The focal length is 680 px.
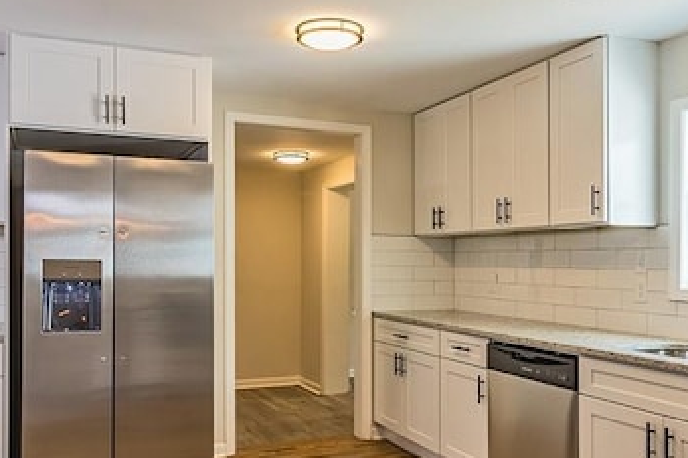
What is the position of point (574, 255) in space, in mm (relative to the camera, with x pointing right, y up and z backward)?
(1300, -155, -3885)

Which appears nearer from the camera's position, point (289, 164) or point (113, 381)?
point (113, 381)

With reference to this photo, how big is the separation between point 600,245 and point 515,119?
0.85 m

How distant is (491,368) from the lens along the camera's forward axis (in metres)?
3.48

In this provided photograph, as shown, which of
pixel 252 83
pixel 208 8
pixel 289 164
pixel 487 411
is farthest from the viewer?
pixel 289 164

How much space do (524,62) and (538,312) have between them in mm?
1474

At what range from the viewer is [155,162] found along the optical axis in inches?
133

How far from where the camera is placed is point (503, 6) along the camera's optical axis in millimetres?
2987

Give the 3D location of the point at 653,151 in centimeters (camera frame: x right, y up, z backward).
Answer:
(152, 38, -341)

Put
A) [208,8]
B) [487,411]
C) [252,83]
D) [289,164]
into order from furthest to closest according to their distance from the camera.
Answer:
[289,164]
[252,83]
[487,411]
[208,8]

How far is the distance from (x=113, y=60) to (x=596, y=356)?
106 inches

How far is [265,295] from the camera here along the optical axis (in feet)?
22.5

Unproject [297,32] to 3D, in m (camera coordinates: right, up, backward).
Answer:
(-0.22, 0.92, -3.23)

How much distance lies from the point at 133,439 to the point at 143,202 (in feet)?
3.85

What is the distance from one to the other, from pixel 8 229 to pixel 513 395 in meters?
2.59

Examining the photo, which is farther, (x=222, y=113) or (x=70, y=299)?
(x=222, y=113)

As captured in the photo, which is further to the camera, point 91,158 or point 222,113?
point 222,113

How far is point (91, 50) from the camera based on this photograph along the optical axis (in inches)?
135

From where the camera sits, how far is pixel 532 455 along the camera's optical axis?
125 inches

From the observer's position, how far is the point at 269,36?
332 centimetres

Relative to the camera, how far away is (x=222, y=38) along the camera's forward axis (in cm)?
335

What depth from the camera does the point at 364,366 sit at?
474cm

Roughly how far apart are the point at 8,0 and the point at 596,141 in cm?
273
